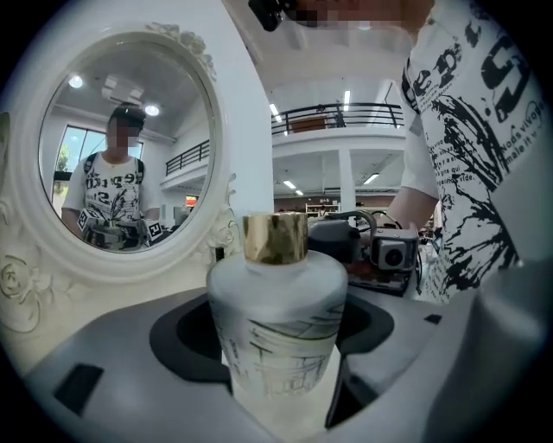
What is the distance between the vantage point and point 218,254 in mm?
353

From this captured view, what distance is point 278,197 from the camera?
5.157 meters

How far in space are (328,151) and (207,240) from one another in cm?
307.3

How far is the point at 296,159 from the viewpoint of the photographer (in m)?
3.114

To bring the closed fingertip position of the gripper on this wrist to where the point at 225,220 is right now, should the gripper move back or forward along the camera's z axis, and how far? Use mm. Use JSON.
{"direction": "forward", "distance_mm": 307}

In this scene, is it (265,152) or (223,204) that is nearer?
(223,204)

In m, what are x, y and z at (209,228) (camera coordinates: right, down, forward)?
(-0.190, 0.021, 0.348)

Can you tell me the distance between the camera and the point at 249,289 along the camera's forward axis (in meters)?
0.064

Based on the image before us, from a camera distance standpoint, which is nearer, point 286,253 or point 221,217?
point 286,253

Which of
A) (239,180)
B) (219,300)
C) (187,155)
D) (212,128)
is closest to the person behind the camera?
(219,300)

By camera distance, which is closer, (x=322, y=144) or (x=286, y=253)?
(x=286, y=253)

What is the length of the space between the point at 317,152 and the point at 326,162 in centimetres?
65.9

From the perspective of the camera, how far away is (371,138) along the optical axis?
2272mm

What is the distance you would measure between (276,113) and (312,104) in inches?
41.04

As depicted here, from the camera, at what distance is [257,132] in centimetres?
72.9

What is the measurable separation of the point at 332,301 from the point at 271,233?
0.167 feet

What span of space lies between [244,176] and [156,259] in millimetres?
460

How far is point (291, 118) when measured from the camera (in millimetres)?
2952

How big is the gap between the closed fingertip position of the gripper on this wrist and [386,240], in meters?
0.128

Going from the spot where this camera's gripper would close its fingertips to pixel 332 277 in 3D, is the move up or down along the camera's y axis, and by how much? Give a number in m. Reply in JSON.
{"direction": "up", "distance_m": 0.019}

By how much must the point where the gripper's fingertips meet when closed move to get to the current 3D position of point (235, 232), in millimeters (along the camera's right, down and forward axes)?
(-158, -13, 355)

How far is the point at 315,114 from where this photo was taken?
2763 millimetres

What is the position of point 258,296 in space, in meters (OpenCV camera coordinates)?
(-0.009, 0.038, 0.060)

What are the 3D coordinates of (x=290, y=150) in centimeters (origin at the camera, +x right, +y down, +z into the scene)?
(33.2, -163.2, 280.1)

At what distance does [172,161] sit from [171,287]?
5892 mm

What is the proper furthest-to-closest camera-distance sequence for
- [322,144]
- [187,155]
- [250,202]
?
[187,155]
[322,144]
[250,202]

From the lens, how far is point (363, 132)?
2.258 m
